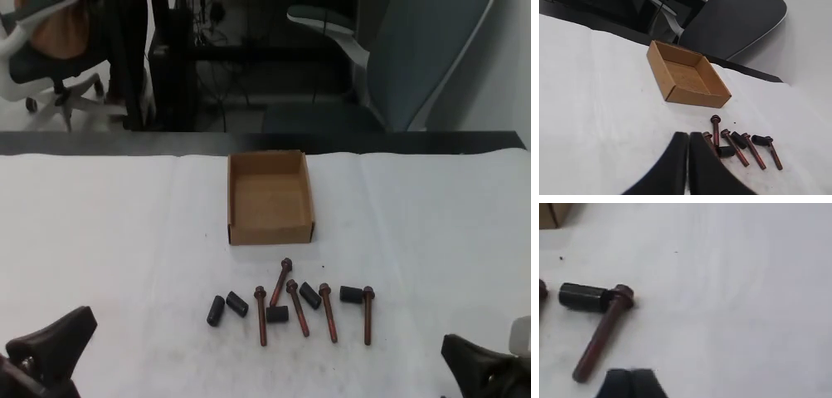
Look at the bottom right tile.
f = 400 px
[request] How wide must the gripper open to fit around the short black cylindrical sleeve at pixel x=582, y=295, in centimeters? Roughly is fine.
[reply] around 2 centimeters
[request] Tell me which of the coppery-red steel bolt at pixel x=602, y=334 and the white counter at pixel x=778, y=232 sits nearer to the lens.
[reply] the coppery-red steel bolt
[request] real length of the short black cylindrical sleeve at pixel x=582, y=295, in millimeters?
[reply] around 37 millimeters
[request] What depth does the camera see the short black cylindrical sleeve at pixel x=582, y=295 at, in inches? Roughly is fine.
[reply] around 11 inches
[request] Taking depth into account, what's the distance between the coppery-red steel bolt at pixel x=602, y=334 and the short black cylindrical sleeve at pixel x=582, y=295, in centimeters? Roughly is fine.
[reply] around 3 centimeters
